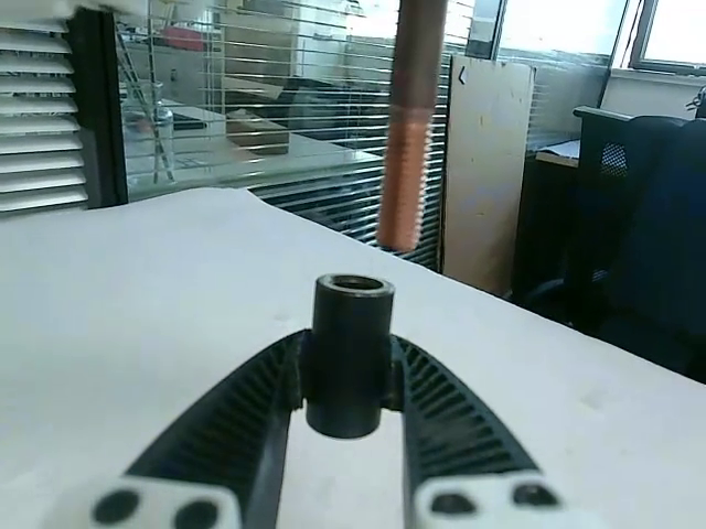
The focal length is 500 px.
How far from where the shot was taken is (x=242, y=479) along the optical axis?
0.266 feet

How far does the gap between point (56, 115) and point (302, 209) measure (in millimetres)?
486

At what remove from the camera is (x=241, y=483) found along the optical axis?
0.263 feet

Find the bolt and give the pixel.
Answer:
(410,122)

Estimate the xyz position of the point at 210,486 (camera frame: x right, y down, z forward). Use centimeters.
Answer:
(-2.4, 3.5, 7.9)

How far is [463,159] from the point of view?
4.536 feet

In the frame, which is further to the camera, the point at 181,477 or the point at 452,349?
the point at 452,349

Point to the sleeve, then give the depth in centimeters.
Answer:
(351, 353), 12.2 centimeters

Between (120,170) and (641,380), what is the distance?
0.633 m

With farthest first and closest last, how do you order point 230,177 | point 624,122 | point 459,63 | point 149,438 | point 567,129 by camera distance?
1. point 567,129
2. point 459,63
3. point 230,177
4. point 624,122
5. point 149,438

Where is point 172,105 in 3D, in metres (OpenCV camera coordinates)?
(-0.289, -0.242, 0.758)

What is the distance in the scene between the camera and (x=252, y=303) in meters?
0.446

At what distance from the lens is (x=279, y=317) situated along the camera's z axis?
16.86 inches

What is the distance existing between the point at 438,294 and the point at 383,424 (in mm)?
200

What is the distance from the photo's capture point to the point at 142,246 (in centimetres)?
53.5

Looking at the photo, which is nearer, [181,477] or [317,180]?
[181,477]

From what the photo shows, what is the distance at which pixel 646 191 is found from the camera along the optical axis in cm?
47.4

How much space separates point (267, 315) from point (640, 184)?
14.76 inches

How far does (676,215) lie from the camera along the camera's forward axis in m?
0.452
